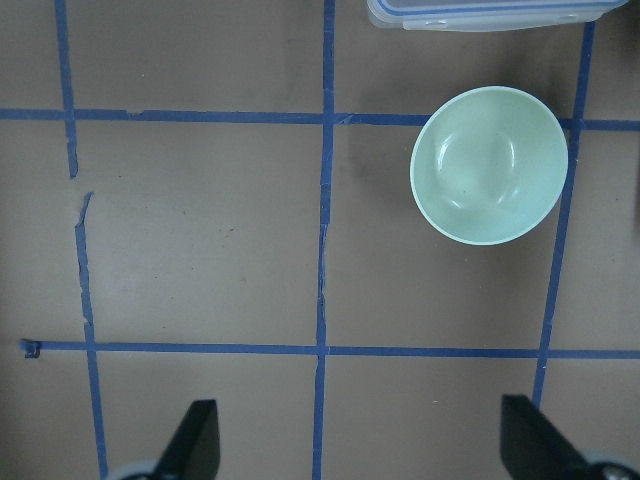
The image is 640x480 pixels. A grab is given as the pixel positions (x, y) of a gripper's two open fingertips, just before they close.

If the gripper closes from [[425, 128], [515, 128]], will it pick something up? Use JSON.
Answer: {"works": false, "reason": "too_narrow"}

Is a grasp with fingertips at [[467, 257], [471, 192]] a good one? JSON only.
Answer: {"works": true}

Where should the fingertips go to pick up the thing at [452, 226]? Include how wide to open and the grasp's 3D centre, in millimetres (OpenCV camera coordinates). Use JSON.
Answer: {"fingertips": [[468, 173], [471, 80]], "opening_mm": 83, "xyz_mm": [136, -103, 427]}

